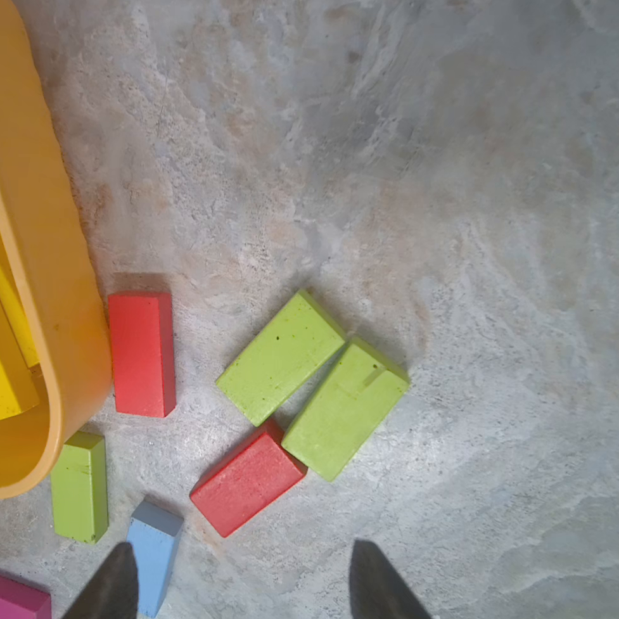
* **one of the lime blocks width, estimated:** 3.0 cm.
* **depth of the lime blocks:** 19.8 cm.
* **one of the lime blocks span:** 6.1 cm.
